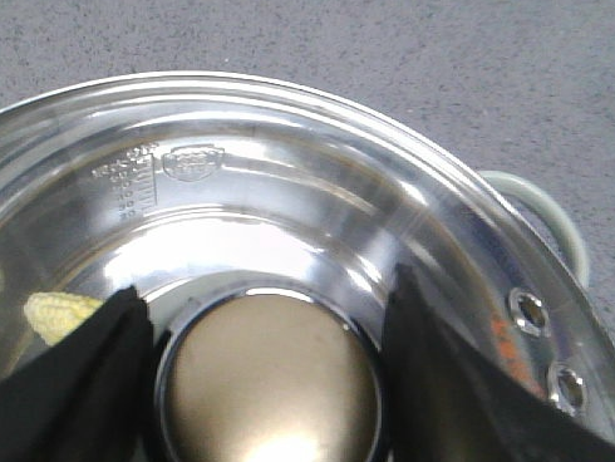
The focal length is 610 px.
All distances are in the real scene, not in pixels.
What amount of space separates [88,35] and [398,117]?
23.0cm

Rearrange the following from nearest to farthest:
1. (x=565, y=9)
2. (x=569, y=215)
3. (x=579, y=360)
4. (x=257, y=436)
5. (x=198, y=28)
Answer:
(x=257, y=436)
(x=579, y=360)
(x=569, y=215)
(x=198, y=28)
(x=565, y=9)

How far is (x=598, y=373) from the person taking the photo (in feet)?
0.59

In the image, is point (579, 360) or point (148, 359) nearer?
point (148, 359)

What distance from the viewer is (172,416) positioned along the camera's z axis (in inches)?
3.82

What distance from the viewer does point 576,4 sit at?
53.1 centimetres

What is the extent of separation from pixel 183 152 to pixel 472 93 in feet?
1.05

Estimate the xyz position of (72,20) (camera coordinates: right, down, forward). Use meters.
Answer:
(-0.171, -0.152, 0.435)

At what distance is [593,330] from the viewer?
0.591 feet

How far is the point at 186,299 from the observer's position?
0.743ft

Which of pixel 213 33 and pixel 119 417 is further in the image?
pixel 213 33

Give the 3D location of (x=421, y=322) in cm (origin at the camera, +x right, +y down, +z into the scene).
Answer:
(1.8, 1.5, 10.2)

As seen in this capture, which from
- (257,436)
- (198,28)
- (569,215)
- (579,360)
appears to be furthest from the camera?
(198,28)

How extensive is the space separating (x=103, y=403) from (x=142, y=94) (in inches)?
4.60

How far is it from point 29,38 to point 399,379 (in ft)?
1.35

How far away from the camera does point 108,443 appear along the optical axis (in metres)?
0.09

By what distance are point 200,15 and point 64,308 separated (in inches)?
12.17

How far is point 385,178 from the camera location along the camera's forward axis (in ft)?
0.66

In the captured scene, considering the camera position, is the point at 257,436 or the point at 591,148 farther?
the point at 591,148

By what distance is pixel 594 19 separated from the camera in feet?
1.72

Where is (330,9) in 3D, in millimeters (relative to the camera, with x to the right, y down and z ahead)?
(18, -176, 484)

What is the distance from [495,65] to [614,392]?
0.36m

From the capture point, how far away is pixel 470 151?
17.17 inches
